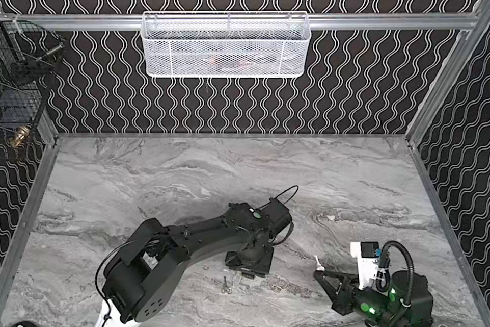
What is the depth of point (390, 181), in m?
1.113
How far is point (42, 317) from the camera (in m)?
0.872
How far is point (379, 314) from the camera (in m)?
0.694
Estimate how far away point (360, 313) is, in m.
0.721
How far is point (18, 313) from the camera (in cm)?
87.8
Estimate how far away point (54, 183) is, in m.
1.115
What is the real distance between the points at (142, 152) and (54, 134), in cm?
30.7
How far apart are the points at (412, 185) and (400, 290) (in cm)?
57.3
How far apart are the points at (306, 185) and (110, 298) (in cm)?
70.2
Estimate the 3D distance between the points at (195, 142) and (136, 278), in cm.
72.2
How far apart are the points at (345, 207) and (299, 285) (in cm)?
27.6
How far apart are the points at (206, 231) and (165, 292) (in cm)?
12.6
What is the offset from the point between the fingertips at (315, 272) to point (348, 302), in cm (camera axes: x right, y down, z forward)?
3.7, 3.3, -9.4
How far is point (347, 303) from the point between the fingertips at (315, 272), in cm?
10.9
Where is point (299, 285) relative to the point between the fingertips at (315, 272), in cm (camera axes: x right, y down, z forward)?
-1.0, 5.9, 10.6
